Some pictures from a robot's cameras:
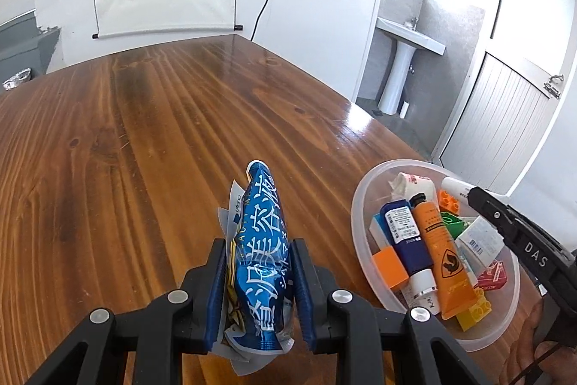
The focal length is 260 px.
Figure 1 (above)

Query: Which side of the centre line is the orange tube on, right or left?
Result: Right
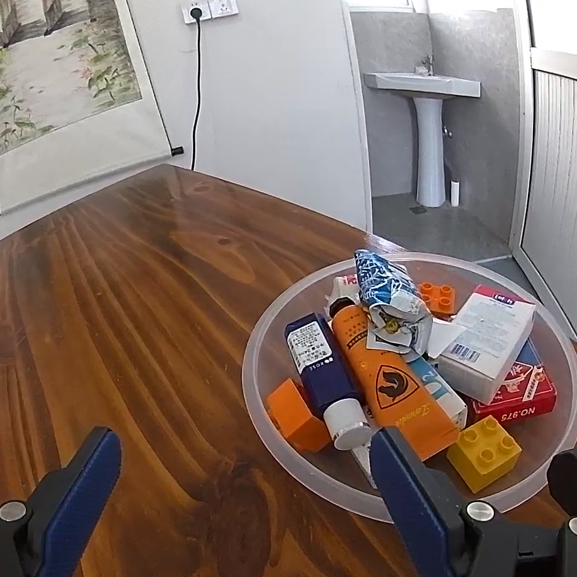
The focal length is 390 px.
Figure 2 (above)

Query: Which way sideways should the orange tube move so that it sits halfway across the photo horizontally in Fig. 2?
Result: Left
